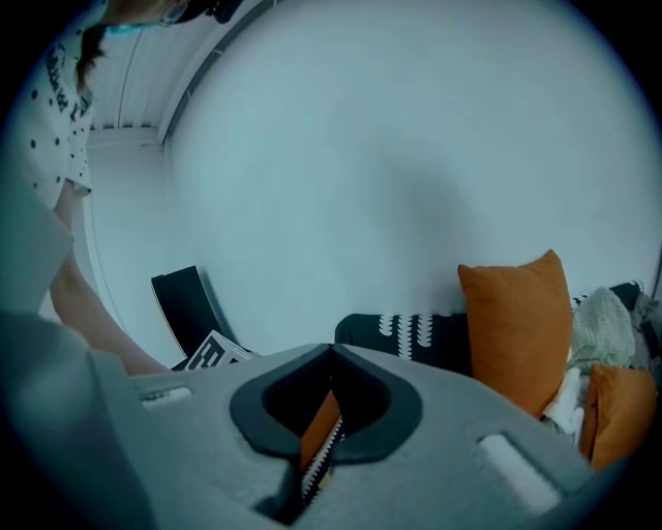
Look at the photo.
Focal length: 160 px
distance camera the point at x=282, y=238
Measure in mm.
662 mm

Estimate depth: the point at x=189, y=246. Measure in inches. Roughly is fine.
51 in

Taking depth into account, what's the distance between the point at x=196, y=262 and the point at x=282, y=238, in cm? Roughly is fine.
133 cm

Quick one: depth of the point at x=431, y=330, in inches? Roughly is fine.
17 in

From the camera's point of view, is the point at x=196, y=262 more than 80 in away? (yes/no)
no

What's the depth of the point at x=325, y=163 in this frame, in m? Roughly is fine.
0.48 m

